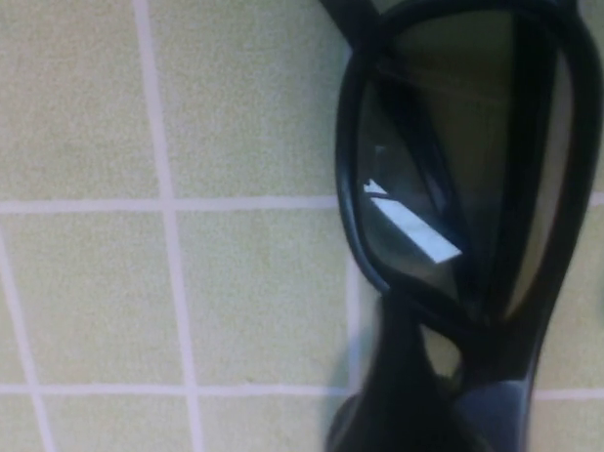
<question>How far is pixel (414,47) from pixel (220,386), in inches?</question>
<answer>approx. 3.8 in</answer>
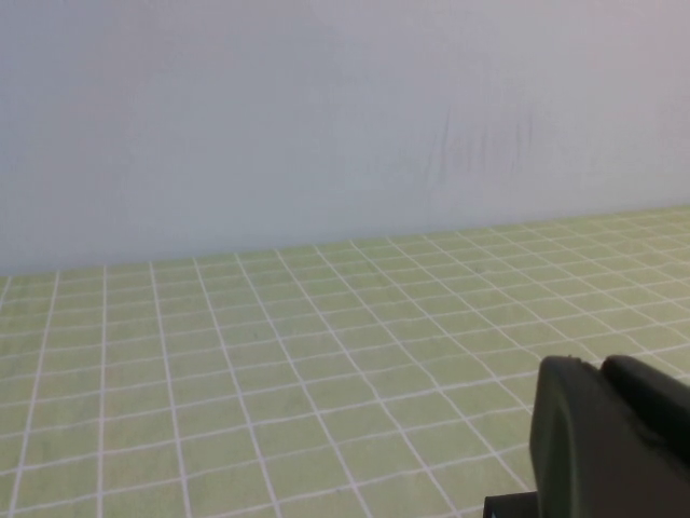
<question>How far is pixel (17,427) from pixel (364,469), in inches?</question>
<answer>approx. 9.4 in</answer>
